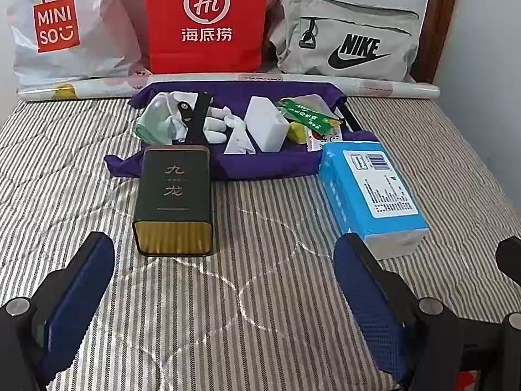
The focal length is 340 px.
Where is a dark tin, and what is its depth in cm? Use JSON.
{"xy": [175, 200], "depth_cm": 34.0}
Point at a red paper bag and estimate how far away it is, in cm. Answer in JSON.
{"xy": [205, 6], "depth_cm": 59.4}
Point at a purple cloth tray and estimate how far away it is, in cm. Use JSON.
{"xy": [263, 164], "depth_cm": 44.4}
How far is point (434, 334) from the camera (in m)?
0.060
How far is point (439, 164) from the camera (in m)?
0.507
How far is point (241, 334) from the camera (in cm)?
29.2
